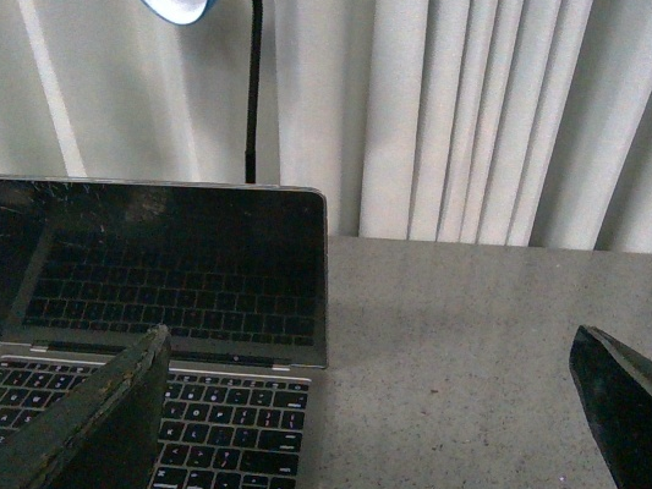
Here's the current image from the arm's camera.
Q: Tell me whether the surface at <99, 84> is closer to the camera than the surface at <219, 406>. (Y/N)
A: N.
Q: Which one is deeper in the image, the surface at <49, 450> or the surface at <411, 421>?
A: surface at <411, 421>
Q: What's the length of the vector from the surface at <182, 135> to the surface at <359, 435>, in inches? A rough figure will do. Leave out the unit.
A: 16
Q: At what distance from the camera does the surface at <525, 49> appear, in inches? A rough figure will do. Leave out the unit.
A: 19
